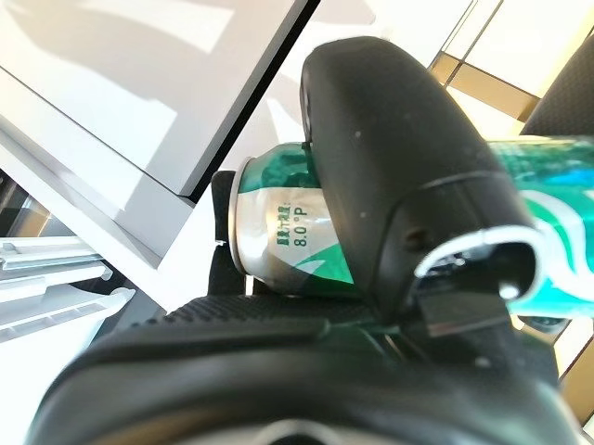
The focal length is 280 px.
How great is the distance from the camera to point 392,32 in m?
0.190

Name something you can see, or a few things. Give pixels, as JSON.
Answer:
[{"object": "can", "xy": [279, 233]}]

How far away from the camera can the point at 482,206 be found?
0.046m

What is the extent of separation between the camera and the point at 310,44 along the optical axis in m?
0.197

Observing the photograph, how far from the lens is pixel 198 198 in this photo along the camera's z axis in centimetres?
22.6

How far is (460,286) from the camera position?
5.6cm
